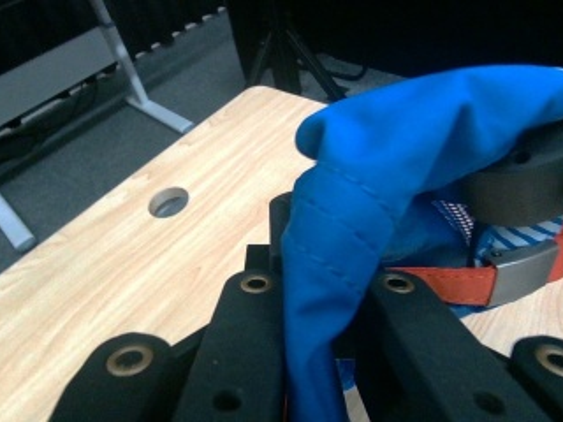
Calculate the distance from the blue fabric at column 424, row 132 to the orange strap at column 458, row 283. Don't use digits.
fifty-four millimetres
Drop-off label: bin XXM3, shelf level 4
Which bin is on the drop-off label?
Bin XXM3
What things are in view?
In view are a black gripper, blue fabric, a red-orange strap with a metallic piece, a wood-grain table with a round hole, grey metal legs and a dark carpet.
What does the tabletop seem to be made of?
It seems to be made of wood or a wood-look laminate with a light grain.
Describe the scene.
A black gripper is holding up a piece of bright blue fabric over a light wood-grain table. More of the blue item, with a red-orange strap and a metallic buckle-like piece, is on the right. Behind the table are a dark grey carpet, metal furniture legs and dark black areas.
Is it the blue fabric at column 424, row 132 or the orange strap at column 458, row 283 that's farther from the camera?
the orange strap
